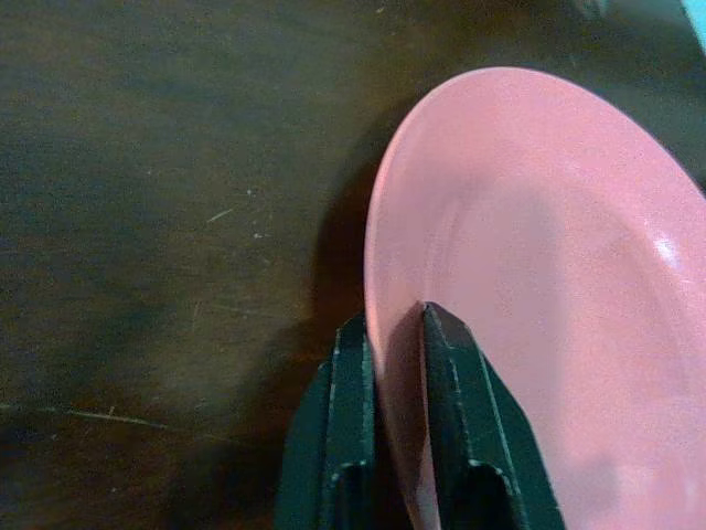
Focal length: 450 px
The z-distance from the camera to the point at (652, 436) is 14.6 centimetres.
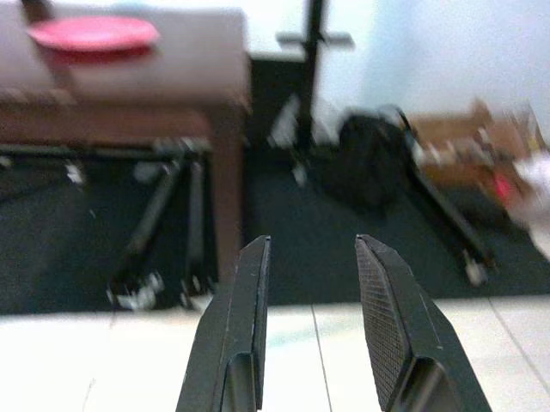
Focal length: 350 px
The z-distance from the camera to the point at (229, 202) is 56.5 centimetres.
